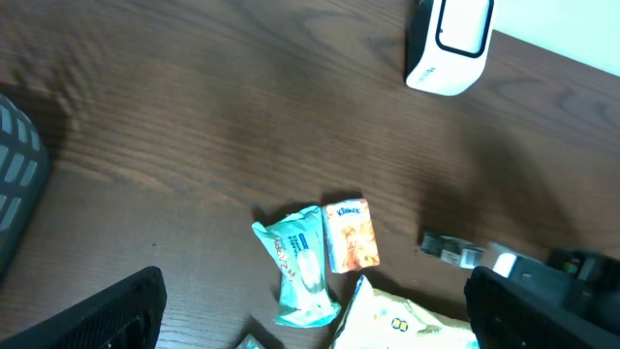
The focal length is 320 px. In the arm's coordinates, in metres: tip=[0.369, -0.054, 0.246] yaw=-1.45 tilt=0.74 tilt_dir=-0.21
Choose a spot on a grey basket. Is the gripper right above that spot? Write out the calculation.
Grey basket: at (24, 159)
Going straight down, the gripper lands at: (241, 259)
Gap right in the image ≈ -0.174 m
Gap up in the image ≈ 0.077 m
Image right, in the arm's axes = (cos(yaw), sin(yaw)) = (cos(-1.45), sin(-1.45)) = (0.121, -0.993)
Image up, in the arm's axes = (-sin(yaw), cos(yaw)) = (0.993, 0.121)
Move = gap right · image right + gap up · image up = -0.174 · (0.121, -0.993) + 0.077 · (0.993, 0.121) = (0.055, 0.182) m
Goal = tip + move = (0.369, -0.054) + (0.055, 0.182) = (0.424, 0.128) m
Distance to move = √(0.055² + 0.182²) = 0.190 m
Lined up (within 0.02 m)? 0.190 ≥ 0.02, so no
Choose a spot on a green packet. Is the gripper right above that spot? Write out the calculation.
Green packet: at (292, 238)
Going straight down, the gripper lands at: (241, 259)
Gap right in the image ≈ 0.045 m
Gap up in the image ≈ 0.022 m
Image right, in the arm's axes = (cos(yaw), sin(yaw)) = (cos(-1.45), sin(-1.45)) = (0.121, -0.993)
Image up, in the arm's axes = (-sin(yaw), cos(yaw)) = (0.993, 0.121)
Move = gap right · image right + gap up · image up = 0.045 · (0.121, -0.993) + 0.022 · (0.993, 0.121) = (0.027, -0.042) m
Goal = tip + move = (0.369, -0.054) + (0.027, -0.042) = (0.396, -0.096) m
Distance to move = √(0.027² + (-0.042)²) = 0.050 m
Lined up (within 0.02 m)? 0.050 ≥ 0.02, so no
